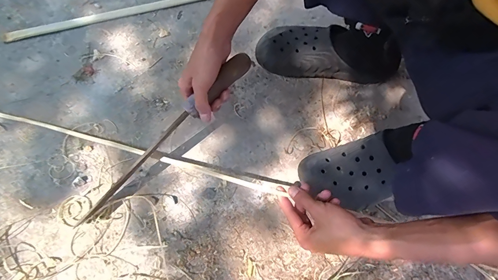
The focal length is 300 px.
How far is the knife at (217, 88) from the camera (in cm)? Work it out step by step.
Edges: (74, 226), (251, 62)
Physical size across the view: about 39.9 cm
Size in the image = sqrt((251 - 74)^2 + (226 - 62)^2) = 241 px
Distance = focal length * physical size / size in the image = 300 * 39.9 / 241 = 49.7 cm
